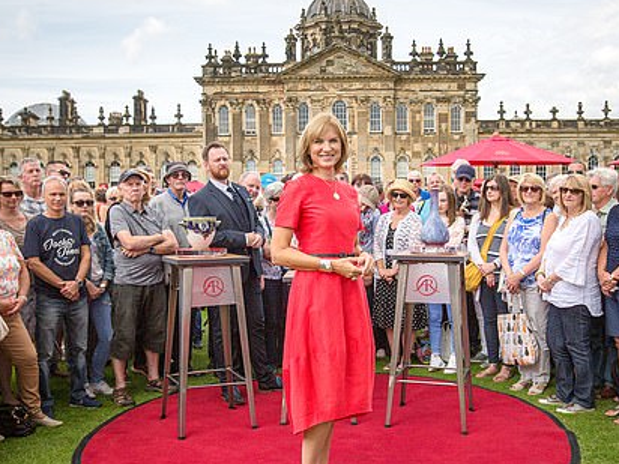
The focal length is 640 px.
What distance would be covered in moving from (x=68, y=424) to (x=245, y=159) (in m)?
39.3

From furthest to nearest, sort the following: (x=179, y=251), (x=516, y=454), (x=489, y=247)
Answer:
(x=489, y=247)
(x=179, y=251)
(x=516, y=454)

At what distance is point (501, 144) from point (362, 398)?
1112cm

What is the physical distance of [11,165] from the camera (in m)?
51.5

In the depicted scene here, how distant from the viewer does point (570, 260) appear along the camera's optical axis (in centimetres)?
625

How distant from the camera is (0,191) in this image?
6.80 meters

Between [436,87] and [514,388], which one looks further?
[436,87]

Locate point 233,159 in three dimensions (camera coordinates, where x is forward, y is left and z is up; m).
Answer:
(45.05, 5.28, 5.04)

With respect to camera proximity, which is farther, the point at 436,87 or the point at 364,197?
the point at 436,87

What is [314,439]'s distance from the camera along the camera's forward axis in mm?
4013

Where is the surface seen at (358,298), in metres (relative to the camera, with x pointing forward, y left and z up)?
(4.07, -0.31, -0.42)

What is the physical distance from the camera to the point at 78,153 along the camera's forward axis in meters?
50.5

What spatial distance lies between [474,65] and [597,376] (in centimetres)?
4041

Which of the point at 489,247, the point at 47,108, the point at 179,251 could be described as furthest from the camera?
the point at 47,108

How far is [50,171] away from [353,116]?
36.7 metres

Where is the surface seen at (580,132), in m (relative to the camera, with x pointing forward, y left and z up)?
(46.89, -20.10, 7.35)

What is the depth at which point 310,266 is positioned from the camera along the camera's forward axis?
154 inches

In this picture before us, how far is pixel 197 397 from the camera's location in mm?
7212

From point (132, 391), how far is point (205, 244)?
8.54 feet

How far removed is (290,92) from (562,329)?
39.8m

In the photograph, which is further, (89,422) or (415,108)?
(415,108)

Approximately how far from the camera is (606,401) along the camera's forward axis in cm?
667

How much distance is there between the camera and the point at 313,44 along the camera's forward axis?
52.0 meters
